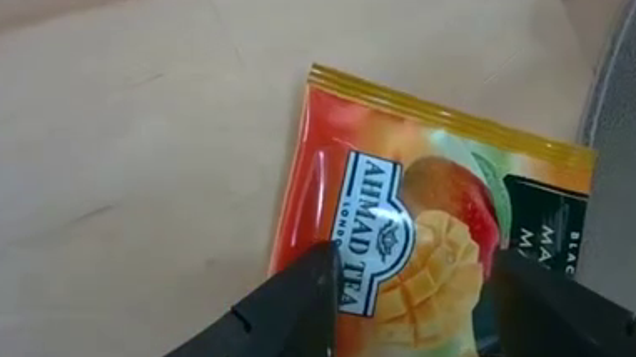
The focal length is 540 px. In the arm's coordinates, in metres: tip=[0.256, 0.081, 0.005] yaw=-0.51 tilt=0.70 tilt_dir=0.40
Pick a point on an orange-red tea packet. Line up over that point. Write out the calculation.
Orange-red tea packet: at (431, 262)
Where the gripper would land: (416, 269)
Offset right in the image ≈ 0.004 m
Offset up in the image ≈ 0.001 m
Image right, in the arm's axes = (cos(yaw), sin(yaw)) = (cos(-0.51), sin(-0.51)) = (0.873, -0.488)
Image up, in the arm's axes = (-sin(yaw), cos(yaw)) = (0.488, 0.873)
Move = offset right · image right + offset up · image up = 0.004 · (0.873, -0.488) + 0.001 · (0.488, 0.873) = (0.004, -0.001) m
Goal = tip + move = (0.256, 0.081) + (0.004, -0.001) = (0.260, 0.080) m
Distance to move = √(0.004² + (-0.001)²) = 0.004 m
Lined up already (within 0.02 m)? 0.004 < 0.02, so yes
